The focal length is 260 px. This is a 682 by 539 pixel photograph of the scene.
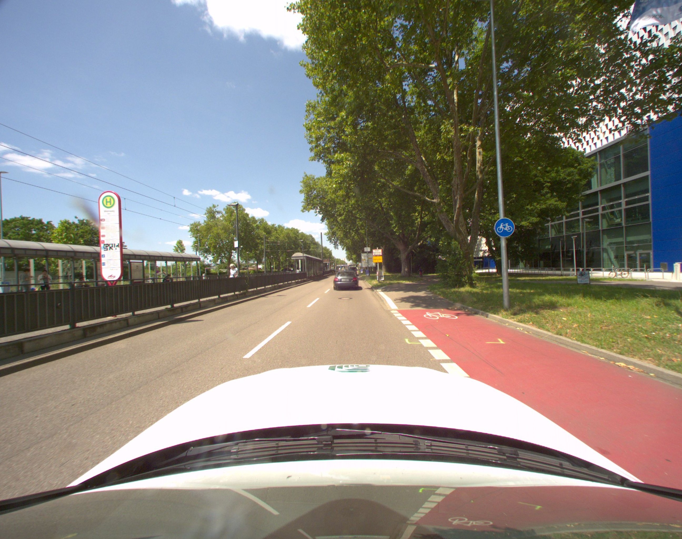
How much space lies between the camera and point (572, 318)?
5816 millimetres

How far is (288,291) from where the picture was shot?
704 inches

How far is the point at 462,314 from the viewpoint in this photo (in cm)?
824

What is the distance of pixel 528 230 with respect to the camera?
31106 mm

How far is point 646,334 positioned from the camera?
4485 millimetres

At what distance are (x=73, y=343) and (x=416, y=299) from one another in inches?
429

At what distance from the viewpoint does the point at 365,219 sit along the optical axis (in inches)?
1327

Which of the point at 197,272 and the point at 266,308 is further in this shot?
the point at 197,272

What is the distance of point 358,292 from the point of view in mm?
16363

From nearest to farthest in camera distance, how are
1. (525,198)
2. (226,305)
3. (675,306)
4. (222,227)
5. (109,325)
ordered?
1. (109,325)
2. (675,306)
3. (226,305)
4. (525,198)
5. (222,227)

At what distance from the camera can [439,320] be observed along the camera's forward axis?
289 inches

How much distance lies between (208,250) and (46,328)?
202 feet

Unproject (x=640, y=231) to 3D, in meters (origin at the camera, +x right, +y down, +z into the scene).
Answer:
(39.23, -4.83, 34.02)

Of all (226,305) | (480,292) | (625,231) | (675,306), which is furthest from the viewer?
(625,231)

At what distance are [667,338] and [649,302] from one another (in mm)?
4395

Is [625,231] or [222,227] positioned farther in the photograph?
[222,227]

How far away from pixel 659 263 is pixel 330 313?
120 ft

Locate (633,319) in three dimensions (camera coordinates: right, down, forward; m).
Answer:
(6.20, 1.09, 5.50)

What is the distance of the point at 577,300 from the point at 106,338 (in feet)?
42.5

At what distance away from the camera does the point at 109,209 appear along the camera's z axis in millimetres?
6485

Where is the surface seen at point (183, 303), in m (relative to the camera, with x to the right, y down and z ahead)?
(-5.77, 1.25, 9.07)

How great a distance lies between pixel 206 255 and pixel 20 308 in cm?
6321

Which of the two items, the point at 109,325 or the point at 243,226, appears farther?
the point at 243,226
